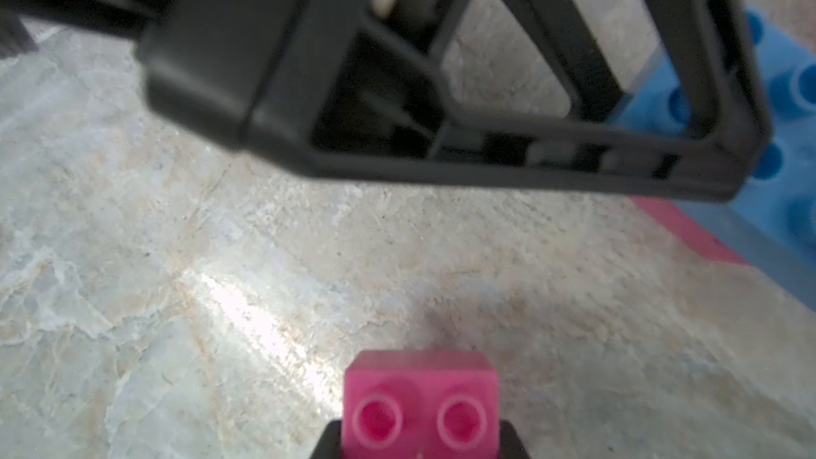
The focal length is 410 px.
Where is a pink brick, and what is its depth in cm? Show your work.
Pixel: (421, 409)
Opposite edges: (342, 448), (497, 450)
Size in the image = sqrt((497 - 342)**2 + (450 - 448)**2) = 155 px
Real size ~ 3.2 cm
Depth = focal length * real size / size in the image = 410 * 3.2 / 155 = 8.5 cm
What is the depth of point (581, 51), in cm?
9.8
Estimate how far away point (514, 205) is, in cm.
12.4
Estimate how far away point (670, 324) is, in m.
0.117
